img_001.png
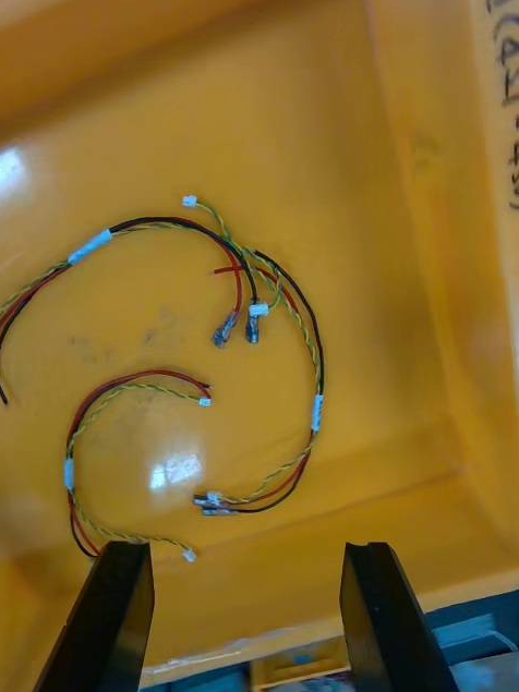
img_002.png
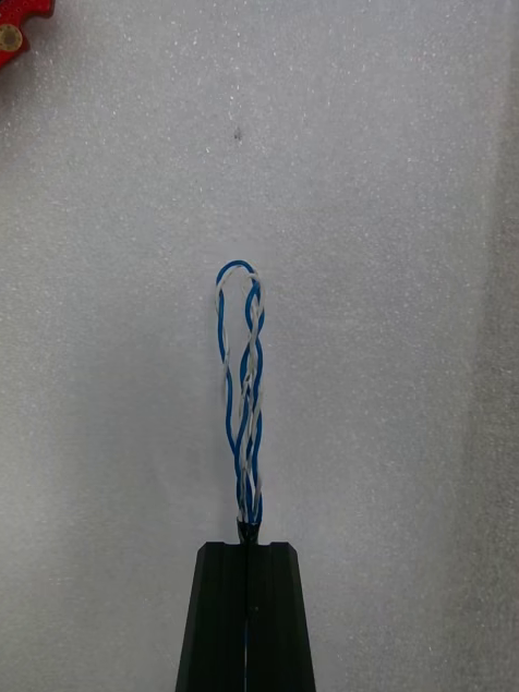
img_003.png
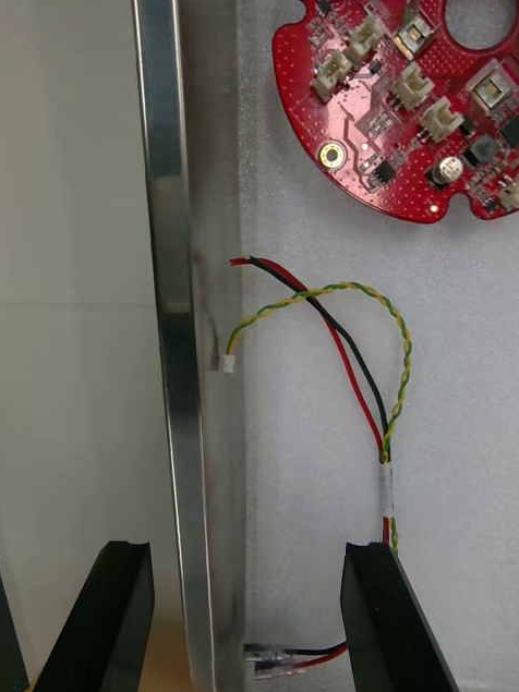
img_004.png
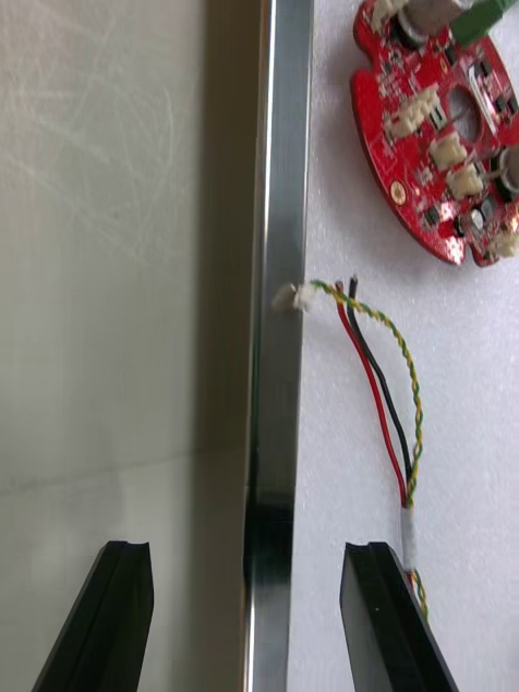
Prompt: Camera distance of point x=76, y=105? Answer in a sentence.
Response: The distance between the camera and point x=76, y=105 comes out to 10.3 cm.

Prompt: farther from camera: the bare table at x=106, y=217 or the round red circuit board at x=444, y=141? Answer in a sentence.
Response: Seen from the camera, of the bare table at x=106, y=217 and the round red circuit board at x=444, y=141 the further one is the round red circuit board.

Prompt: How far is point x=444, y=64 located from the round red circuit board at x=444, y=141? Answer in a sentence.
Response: The vector from point x=444, y=64 to the round red circuit board at x=444, y=141 has a length of 2.9 cm.

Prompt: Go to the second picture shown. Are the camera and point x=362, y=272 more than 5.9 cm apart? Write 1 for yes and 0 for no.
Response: 1

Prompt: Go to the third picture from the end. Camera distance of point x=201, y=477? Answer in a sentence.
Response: The camera depth at point x=201, y=477 is 12.1 cm.

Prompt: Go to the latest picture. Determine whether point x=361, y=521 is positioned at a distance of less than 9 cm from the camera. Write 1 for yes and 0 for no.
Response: 0

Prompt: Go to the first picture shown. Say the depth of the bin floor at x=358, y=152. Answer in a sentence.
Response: The camera is separated from the bin floor at x=358, y=152 by 18.5 cm.

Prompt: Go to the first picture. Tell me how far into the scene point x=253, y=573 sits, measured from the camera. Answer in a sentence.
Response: The distance from the camera to point x=253, y=573 is 26.7 cm.

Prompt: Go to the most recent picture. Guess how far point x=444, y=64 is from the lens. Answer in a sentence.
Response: The estimated depth of point x=444, y=64 from the camera is 13.7 cm.

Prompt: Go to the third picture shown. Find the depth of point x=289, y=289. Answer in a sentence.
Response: The camera sees point x=289, y=289 at a depth of 14.1 cm.

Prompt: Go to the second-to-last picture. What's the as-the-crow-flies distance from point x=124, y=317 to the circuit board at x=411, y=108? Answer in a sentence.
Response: The distance of point x=124, y=317 from the circuit board at x=411, y=108 is about 11.1 cm.

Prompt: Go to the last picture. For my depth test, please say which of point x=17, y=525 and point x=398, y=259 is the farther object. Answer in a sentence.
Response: Checking point x=17, y=525 against point x=398, y=259, the farther from the camera turns out to be point x=398, y=259.

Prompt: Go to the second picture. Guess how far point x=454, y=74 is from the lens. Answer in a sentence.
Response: Along the camera's viewing axis, point x=454, y=74 is 10.6 cm out.

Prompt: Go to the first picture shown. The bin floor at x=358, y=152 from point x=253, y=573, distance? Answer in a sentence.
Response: The actual distance between the bin floor at x=358, y=152 and point x=253, y=573 is close to 24.4 cm.

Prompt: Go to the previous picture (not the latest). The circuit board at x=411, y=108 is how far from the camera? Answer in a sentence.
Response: Relative to the camera, the circuit board at x=411, y=108 sits at a depth of 10.8 cm.

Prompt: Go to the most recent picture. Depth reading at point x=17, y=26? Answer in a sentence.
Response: The picture puts point x=17, y=26 at a depth of 9.7 cm.

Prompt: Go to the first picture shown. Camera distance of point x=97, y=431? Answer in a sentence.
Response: Point x=97, y=431 is at a depth of 23.8 cm.

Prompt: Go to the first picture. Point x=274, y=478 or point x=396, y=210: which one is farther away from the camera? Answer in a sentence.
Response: Between point x=274, y=478 and point x=396, y=210, the more distant from the lens is point x=274, y=478.

